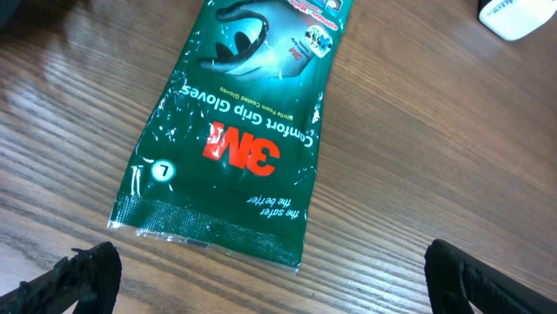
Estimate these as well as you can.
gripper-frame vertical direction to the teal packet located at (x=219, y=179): down
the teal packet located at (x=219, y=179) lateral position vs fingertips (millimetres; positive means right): -43
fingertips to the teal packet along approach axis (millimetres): 111
